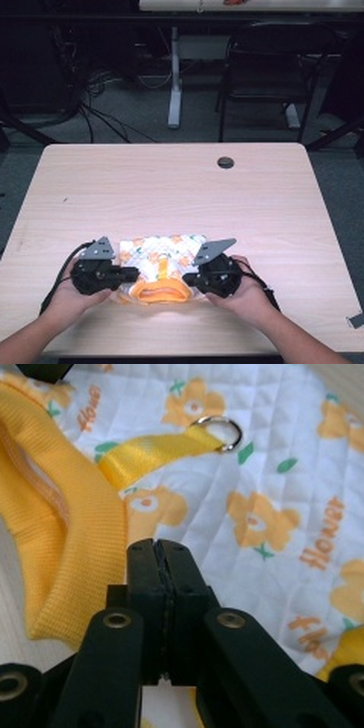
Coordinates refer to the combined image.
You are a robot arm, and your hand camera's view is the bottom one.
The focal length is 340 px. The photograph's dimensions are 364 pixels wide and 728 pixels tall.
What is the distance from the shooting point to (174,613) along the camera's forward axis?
7.4 cm

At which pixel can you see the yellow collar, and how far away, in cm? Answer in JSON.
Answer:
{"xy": [54, 516], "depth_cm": 10.7}

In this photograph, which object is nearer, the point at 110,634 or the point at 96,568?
the point at 110,634

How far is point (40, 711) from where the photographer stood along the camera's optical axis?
0.166 ft

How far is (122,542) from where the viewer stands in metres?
0.096

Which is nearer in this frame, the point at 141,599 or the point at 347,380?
the point at 141,599

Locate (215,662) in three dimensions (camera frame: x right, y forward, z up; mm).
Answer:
(6, 65, -22)

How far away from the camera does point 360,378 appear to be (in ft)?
0.725

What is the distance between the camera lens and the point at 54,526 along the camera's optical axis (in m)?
0.104

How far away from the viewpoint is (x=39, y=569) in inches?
3.66

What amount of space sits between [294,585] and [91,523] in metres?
0.065

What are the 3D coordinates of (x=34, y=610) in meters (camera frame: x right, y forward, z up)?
(-0.040, 0.086, -0.018)

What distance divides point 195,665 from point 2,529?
0.126 meters

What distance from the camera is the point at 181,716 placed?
0.422 ft

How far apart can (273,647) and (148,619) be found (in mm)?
26

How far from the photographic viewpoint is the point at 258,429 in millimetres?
169

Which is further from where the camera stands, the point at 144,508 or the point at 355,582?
the point at 355,582
